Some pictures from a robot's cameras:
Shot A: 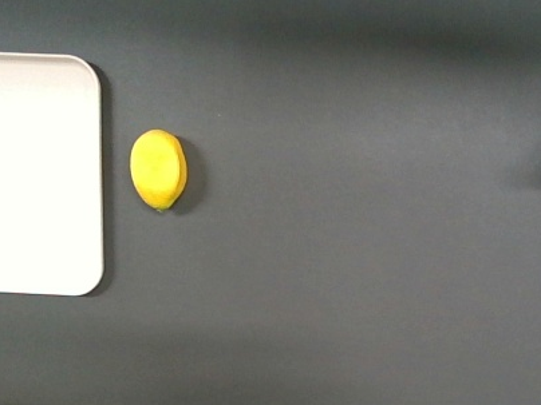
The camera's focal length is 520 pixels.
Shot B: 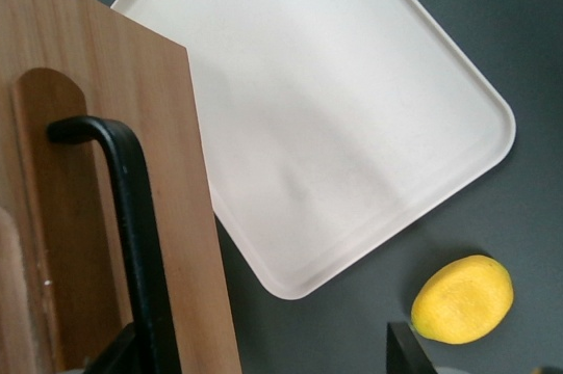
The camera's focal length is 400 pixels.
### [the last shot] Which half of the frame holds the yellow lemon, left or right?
right

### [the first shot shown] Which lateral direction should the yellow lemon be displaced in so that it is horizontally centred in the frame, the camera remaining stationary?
right

